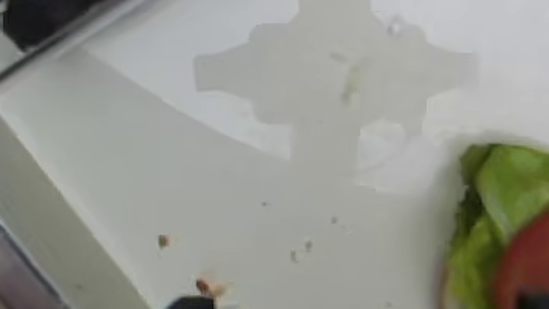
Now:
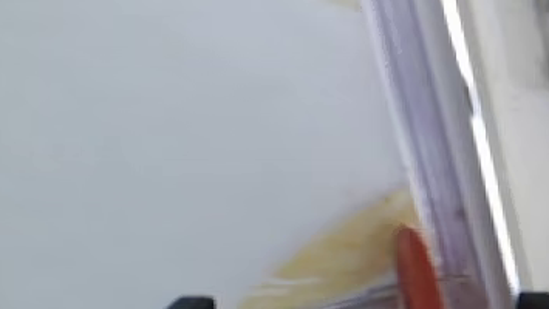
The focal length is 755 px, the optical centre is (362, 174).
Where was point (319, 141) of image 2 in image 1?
out of view
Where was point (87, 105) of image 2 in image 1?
out of view
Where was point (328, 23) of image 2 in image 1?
out of view
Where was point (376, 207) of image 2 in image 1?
out of view
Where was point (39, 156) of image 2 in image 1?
out of view
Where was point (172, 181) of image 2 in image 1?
out of view
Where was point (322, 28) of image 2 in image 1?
out of view
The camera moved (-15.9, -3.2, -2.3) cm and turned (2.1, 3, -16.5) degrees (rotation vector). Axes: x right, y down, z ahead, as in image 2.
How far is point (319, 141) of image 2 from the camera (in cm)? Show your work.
In image 1: out of view, so can't triangulate
Depth by eye ≈ 25.1 cm
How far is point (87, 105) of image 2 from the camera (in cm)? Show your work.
In image 1: out of view, so can't triangulate
Depth by eye ≈ 24.6 cm
